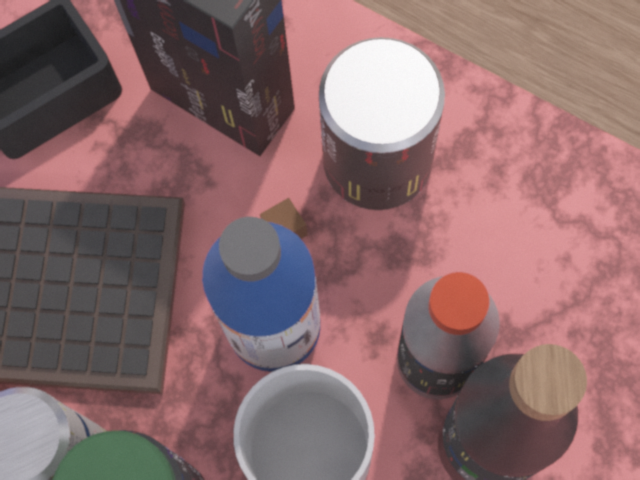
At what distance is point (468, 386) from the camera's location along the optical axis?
1.766 ft

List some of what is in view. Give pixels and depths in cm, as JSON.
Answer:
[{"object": "bottle", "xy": [446, 334], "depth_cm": 55.9}]

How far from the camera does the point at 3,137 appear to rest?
2.311 ft

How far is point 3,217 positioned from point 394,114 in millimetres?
272

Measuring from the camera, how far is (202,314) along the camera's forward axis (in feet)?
2.30

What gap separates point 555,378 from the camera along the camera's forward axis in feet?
1.48

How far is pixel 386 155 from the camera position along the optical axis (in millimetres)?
623

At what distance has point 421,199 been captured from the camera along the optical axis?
72.1cm

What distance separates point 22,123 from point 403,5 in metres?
0.92

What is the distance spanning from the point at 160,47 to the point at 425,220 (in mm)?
206

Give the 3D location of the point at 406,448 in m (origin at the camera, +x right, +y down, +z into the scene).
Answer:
(0.054, 0.130, 0.672)

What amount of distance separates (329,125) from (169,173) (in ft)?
0.51

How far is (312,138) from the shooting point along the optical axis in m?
0.74

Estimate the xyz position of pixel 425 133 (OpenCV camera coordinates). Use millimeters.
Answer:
(61, -61, 620)

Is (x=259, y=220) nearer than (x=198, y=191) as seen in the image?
Yes

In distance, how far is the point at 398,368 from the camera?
0.68 meters

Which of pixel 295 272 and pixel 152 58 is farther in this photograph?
pixel 152 58

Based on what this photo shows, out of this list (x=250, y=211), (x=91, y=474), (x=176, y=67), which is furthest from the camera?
(x=250, y=211)
